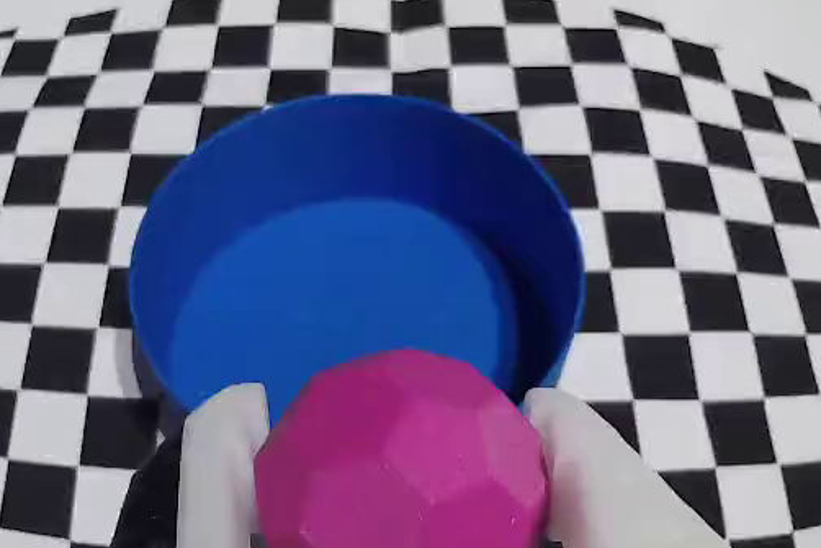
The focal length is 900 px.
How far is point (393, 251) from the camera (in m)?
0.245
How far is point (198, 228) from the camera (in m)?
0.224
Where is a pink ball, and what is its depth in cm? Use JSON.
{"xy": [403, 509], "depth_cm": 9.2}
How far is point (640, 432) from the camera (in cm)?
22.0
